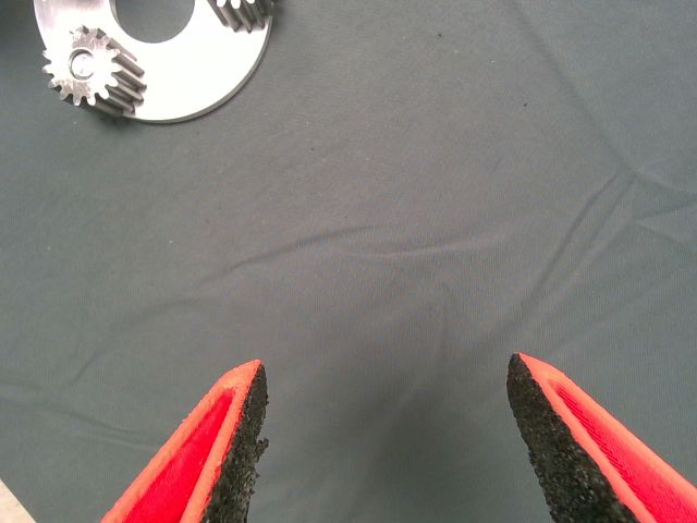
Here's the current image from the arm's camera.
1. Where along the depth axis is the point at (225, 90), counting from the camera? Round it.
Its depth is about 24 cm.
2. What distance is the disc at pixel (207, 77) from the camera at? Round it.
I'd say 24 cm.
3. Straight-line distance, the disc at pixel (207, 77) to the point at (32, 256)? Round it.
That's roughly 16 cm.
